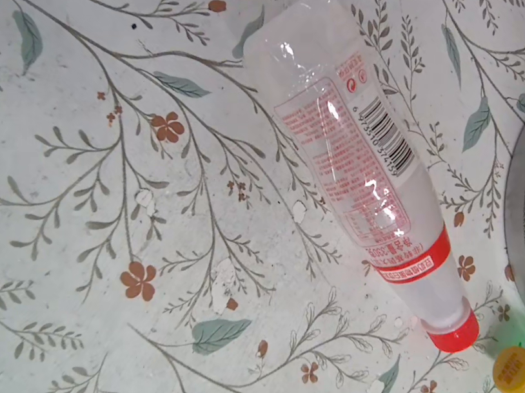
**Question:** Comparing the yellow cap at (x=521, y=370) with the white bottle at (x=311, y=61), which is smaller in real life?
**Answer:** yellow cap

**Question:** The white bottle won't move. To reach it, does the yellow cap at (x=521, y=370) go up or down in the image?
**Answer:** up

**Question:** In the camera view, which way is the white bottle from the yellow cap at (x=521, y=370): left or right?
**Answer:** left

